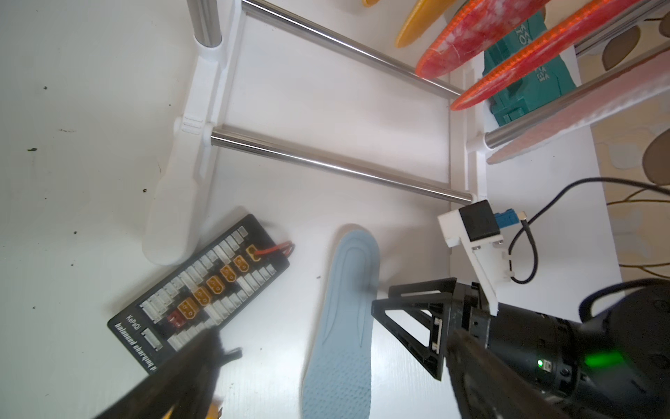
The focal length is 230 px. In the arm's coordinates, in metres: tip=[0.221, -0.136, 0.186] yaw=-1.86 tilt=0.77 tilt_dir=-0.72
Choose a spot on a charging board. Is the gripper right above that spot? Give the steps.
Charging board: pixel (203, 294)
Where the gripper would land: (274, 293)
Offset right in the image ≈ -0.067 m
Offset up in the image ≈ 0.003 m
Image right, in the arm's axes = (cos(yaw), sin(yaw)) = (cos(-1.86), sin(-1.86)) = (-0.285, -0.958)
Image up, in the arm's axes = (-sin(yaw), cos(yaw)) = (0.958, -0.285)
Move = offset right × image right + offset up × image up = -0.067 × (-0.285, -0.958) + 0.003 × (0.958, -0.285) = (0.022, 0.063) m
Goal = tip + move = (0.221, -0.136) + (0.022, 0.063) = (0.243, -0.073) m
Length of the move = √(0.022² + 0.063²) = 0.067 m
Lined up (within 0.02 m)? 0.067 ≥ 0.02, so no
